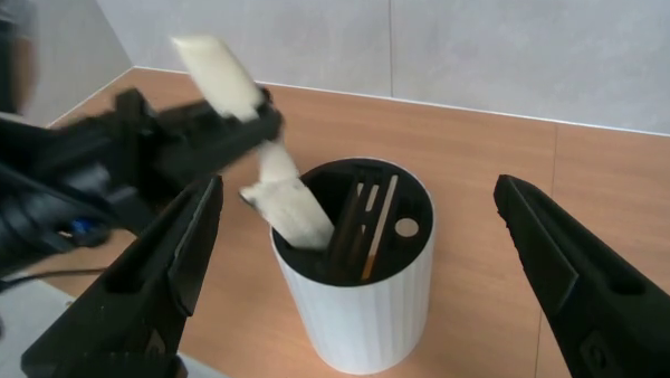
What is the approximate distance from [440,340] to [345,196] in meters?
0.222

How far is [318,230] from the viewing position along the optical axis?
316 mm

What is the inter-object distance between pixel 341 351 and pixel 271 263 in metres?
0.203

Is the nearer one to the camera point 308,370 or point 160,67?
point 308,370

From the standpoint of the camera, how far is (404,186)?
336 millimetres

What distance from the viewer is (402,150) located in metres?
0.689

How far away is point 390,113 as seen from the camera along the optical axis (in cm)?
75.1

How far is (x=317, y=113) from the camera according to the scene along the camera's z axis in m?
0.784

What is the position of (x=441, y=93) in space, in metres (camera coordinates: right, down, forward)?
(0.206, -0.185, 0.708)

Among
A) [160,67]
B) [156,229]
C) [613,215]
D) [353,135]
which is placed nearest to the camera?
[156,229]

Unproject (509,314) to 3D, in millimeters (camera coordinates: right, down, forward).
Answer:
(214, 154, 446)

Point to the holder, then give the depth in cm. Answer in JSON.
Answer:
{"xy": [369, 305], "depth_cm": 30.7}

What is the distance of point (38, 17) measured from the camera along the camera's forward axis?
0.777 metres

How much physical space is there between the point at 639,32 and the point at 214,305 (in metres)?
0.707

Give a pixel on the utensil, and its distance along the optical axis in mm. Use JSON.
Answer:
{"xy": [297, 205], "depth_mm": 292}

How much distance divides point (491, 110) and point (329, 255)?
0.527 meters

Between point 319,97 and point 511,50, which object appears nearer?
point 511,50

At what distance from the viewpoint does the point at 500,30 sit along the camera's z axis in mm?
584

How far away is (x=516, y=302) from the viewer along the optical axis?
45.5cm
